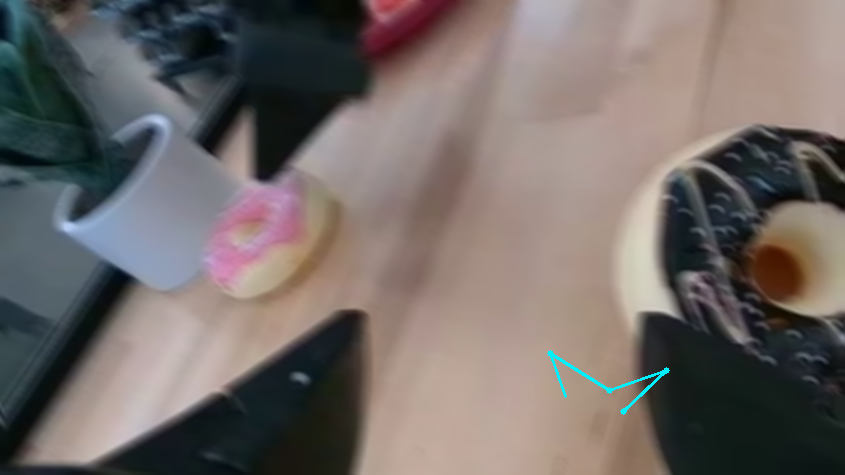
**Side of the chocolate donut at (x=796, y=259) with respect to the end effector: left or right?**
right

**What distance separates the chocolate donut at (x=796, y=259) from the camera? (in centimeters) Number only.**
17.2

